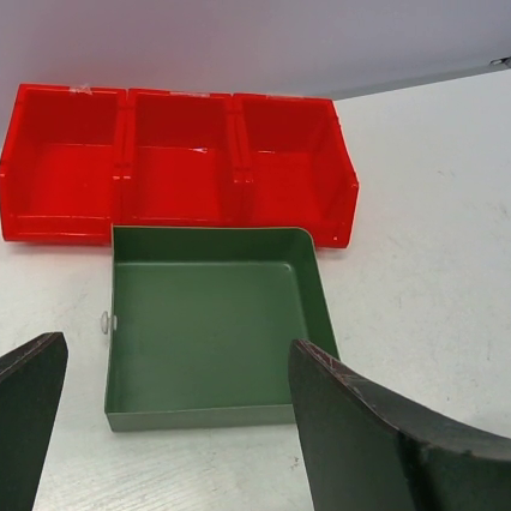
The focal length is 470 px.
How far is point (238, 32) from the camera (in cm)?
58.5
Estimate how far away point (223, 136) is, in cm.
53.1
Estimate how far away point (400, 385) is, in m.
0.455
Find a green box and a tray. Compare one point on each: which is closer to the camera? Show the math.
Green box: pixel (212, 302), depth ≈ 48.6 cm
Tray: pixel (95, 158), depth ≈ 57.1 cm
Depths: 48.6 < 57.1
Closer: green box
